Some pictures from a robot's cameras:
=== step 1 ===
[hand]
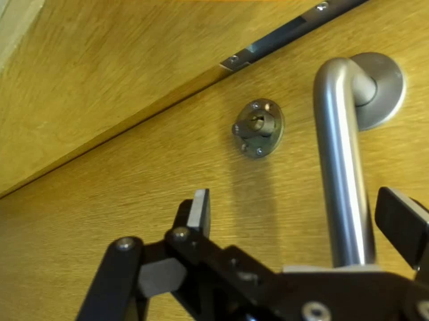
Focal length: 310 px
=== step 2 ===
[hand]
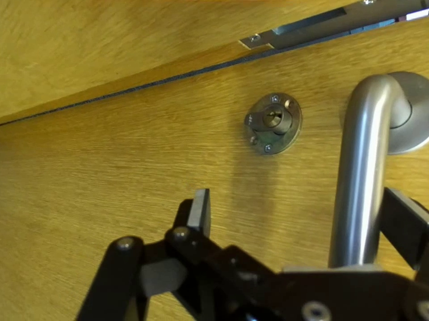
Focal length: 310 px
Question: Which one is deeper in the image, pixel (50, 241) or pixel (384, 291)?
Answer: That's pixel (50, 241).

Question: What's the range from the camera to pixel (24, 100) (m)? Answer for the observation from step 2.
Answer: 0.420m from the camera.

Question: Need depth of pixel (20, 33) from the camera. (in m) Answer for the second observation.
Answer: About 0.232m.

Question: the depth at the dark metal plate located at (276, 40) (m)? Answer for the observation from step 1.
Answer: The dark metal plate located at (276, 40) sits about 0.213m away.

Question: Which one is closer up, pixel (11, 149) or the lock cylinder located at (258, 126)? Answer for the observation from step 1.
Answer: Closer: the lock cylinder located at (258, 126)

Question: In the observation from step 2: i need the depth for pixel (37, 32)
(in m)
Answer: Close to 0.228m.

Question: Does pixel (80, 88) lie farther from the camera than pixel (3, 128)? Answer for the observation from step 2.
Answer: nope

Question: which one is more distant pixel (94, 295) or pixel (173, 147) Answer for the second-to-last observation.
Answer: Pixel (173, 147) is farther.

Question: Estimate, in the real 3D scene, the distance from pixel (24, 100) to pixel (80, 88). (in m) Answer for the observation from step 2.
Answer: Looks like 0.129m.

